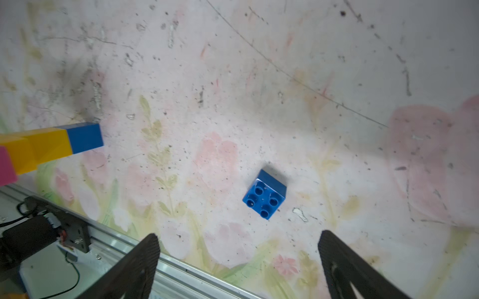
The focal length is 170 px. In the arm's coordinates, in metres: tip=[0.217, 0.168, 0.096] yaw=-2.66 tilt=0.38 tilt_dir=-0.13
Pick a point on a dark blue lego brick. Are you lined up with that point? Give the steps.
Dark blue lego brick: pixel (265, 196)
Spot straight below the gripper: (261, 185)
Offset right in the picture ≈ 0.004 m
Offset up in the picture ≈ -0.011 m
Picture right, in the arm's axes = (cos(yaw), sin(yaw)) = (cos(-2.66), sin(-2.66)) = (-0.886, -0.463)
Picture up, in the arm's axes = (-sin(yaw), cos(yaw)) = (0.463, -0.886)
Move = offset right × picture right + offset up × picture up = 0.004 × (-0.886, -0.463) + (-0.011) × (0.463, -0.886) = (-0.009, 0.008) m
Target = tip + move = (0.217, 0.168) + (-0.009, 0.008) = (0.208, 0.176) m
Length of the move = √((-0.009)² + 0.008²) = 0.012 m
Lined up (within 0.02 m)? 0.012 < 0.02, so yes
